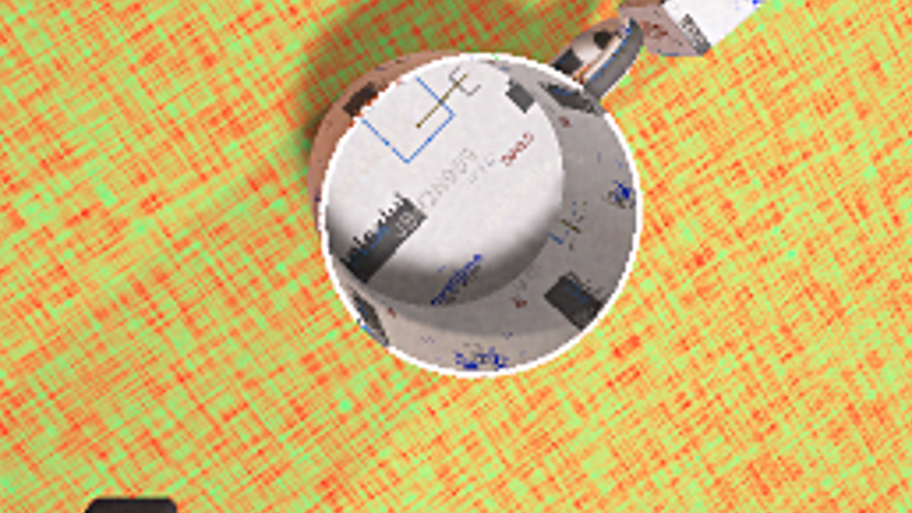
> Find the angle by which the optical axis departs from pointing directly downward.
14 degrees
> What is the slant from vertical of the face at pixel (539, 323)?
0 degrees
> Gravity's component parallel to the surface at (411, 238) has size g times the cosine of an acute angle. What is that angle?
90 degrees
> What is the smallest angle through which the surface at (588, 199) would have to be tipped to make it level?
90 degrees
